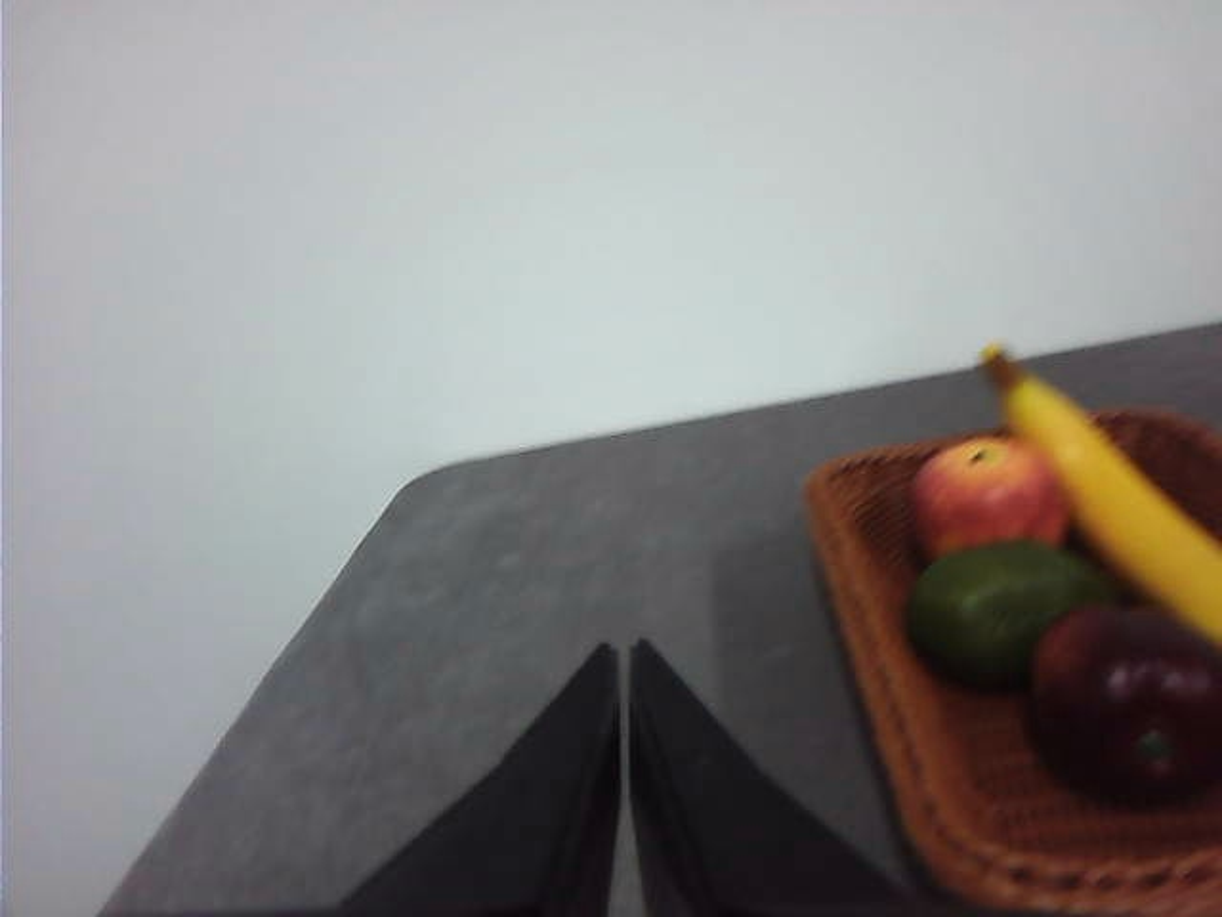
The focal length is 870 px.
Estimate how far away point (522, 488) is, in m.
0.715
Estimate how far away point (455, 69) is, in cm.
67.1
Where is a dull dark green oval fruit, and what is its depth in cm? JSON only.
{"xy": [993, 608], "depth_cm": 34.0}
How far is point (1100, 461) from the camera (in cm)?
39.7
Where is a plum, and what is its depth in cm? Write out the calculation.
Position in the image: (1127, 698)
Endpoints: (1123, 610), (1123, 803)
Size in the image = 803 - 610 = 193 px
True size ≈ 6.3 cm
Depth = focal length · true size / size in the image = 870 · 6.3 / 193 = 28.4 cm
